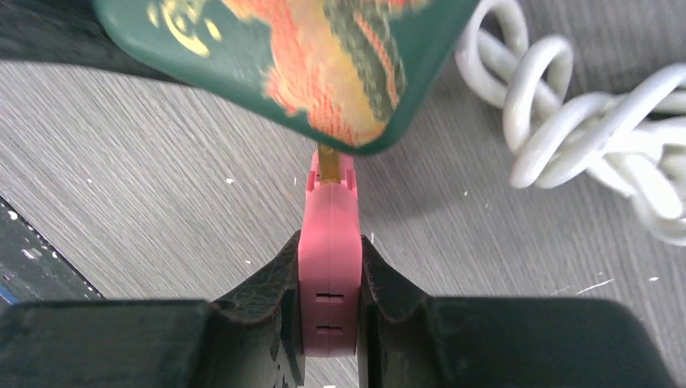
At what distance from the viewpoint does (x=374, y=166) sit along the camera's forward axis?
6.27 inches

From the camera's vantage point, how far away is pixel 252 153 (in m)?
0.164

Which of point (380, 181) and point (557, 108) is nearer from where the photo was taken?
point (557, 108)

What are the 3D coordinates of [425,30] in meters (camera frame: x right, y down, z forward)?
(0.013, -0.025, 0.052)

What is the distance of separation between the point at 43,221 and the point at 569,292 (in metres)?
0.291

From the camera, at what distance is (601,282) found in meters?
0.173

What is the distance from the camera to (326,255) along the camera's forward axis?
0.090 meters

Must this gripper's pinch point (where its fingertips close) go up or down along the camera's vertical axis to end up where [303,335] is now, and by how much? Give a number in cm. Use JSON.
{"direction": "down", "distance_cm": 2.1}

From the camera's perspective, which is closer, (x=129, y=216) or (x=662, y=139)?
(x=662, y=139)

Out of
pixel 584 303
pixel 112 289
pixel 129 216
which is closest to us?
pixel 584 303

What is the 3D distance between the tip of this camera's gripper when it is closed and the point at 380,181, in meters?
0.036

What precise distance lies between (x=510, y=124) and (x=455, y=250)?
84 millimetres

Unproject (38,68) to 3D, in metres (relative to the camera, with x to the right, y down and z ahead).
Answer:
(-0.136, -0.059, 0.157)

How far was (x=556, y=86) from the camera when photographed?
129 mm

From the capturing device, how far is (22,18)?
0.058m

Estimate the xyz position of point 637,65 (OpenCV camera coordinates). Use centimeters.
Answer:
(11.0, -4.9, 12.8)

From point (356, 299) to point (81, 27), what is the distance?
0.277 ft

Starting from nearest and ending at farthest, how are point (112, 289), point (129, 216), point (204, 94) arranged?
point (204, 94) < point (129, 216) < point (112, 289)

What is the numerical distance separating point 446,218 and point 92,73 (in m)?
0.175

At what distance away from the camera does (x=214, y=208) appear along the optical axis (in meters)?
0.181

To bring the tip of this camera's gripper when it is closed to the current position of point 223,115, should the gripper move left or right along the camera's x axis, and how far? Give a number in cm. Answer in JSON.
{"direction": "left", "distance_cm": 4.9}

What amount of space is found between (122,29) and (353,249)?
65 mm

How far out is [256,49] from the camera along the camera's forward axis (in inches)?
2.14

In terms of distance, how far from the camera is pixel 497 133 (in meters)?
0.146

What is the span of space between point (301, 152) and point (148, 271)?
0.411 ft

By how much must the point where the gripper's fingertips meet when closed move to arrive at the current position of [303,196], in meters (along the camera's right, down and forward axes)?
(-0.014, -0.019, 0.022)

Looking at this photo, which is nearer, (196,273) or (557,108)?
(557,108)
